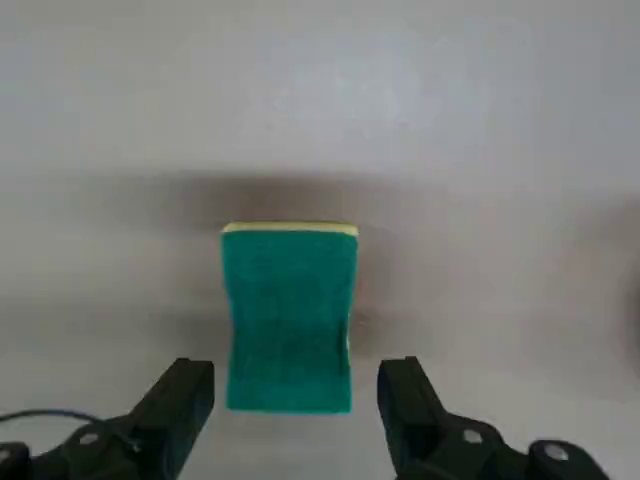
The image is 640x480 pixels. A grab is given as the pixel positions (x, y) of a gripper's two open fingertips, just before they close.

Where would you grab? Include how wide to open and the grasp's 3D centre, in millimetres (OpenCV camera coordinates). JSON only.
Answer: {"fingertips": [[219, 307], [366, 308]], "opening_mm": 84, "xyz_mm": [-17, 37, 221]}

